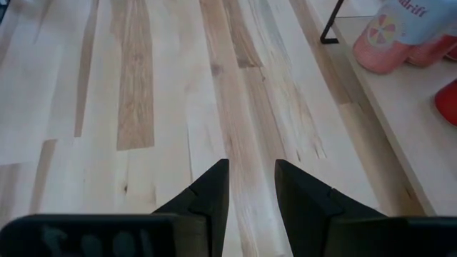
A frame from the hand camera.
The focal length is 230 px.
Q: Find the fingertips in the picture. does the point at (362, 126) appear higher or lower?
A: Higher
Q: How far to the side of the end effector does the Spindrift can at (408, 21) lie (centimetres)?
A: Right by 18.0 cm
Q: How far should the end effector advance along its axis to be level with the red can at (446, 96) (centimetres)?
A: Approx. 18.4 cm
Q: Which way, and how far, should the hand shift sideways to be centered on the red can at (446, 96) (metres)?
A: Right by 0.254 m
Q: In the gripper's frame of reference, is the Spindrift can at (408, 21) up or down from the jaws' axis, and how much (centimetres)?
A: Up by 7.9 cm
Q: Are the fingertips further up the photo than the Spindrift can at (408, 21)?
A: No
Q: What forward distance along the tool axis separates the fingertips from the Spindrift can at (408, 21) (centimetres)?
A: Approx. 17.6 cm
